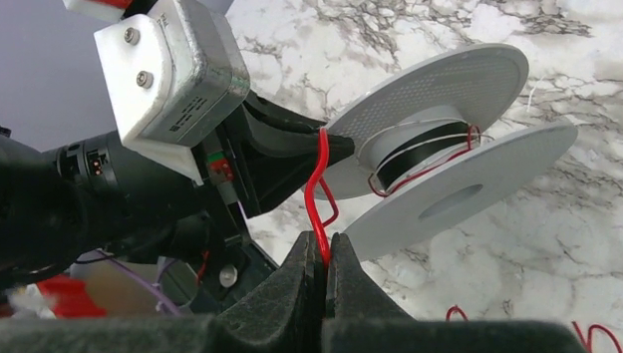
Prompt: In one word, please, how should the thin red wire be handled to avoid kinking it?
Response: Gently

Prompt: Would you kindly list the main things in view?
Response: A grey-white spool, pieces of red wire, black gripper fingers and robot arm parts can be seen over a marbled surface.

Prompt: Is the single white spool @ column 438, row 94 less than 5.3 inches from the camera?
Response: No

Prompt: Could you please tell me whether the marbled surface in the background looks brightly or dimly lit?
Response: Fairly brightly lit

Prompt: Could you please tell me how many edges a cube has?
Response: Twelve edges

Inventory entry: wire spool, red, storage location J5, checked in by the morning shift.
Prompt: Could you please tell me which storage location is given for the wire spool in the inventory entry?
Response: The wire spool's storage location is J5.

